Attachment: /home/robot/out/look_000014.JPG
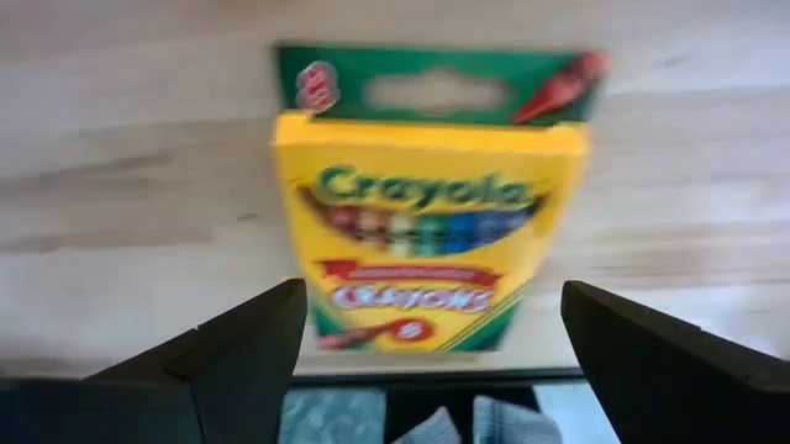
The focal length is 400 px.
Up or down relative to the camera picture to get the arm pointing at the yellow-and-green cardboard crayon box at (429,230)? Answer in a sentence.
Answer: For the fingers to point right at the yellow-and-green cardboard crayon box at (429,230), the wrist-cam view says move up.
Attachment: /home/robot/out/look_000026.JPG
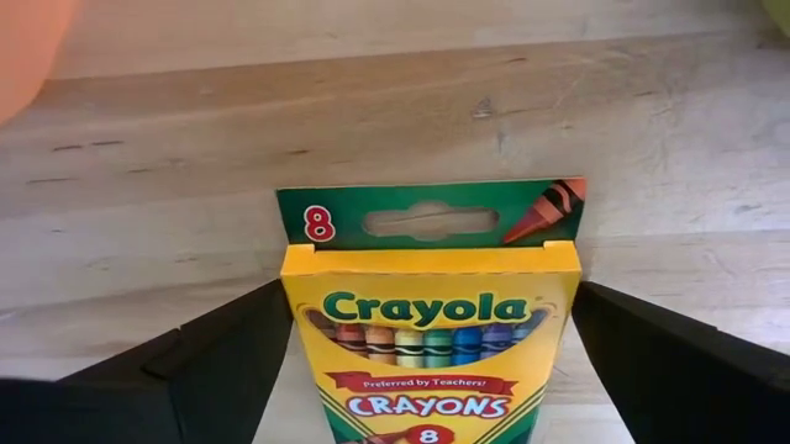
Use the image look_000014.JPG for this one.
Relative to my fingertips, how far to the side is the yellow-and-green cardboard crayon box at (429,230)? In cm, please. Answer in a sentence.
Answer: The off-center distance of the yellow-and-green cardboard crayon box at (429,230) from the gripper centerline is 0.2 cm left.
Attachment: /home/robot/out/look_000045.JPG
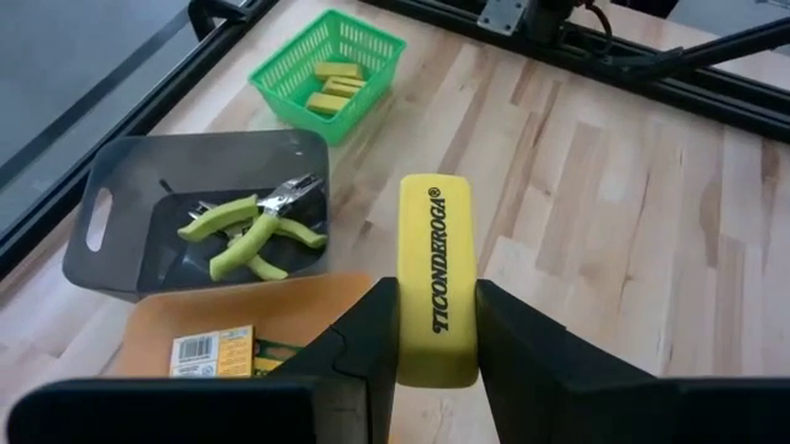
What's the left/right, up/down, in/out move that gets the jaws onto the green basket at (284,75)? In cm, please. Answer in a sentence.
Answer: The arm brings its fingertips to the green basket at (284,75) by translating the gripper 14.1 cm left, 6.3 cm up and 38.6 cm forward.
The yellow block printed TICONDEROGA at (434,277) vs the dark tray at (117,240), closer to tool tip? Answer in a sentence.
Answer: From the fingertips, the nearer of the yellow block printed TICONDEROGA at (434,277) and the dark tray at (117,240) is the yellow block printed TICONDEROGA.
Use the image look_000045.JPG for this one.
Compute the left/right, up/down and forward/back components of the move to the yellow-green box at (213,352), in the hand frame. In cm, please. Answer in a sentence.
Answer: I can touch the yellow-green box at (213,352) with my fingertips by moving 16.0 cm left, 14.8 cm down and 16.9 cm forward.
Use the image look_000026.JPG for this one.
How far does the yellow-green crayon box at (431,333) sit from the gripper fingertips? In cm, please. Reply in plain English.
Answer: Distance from the fingertips to the yellow-green crayon box at (431,333): 1.1 cm.
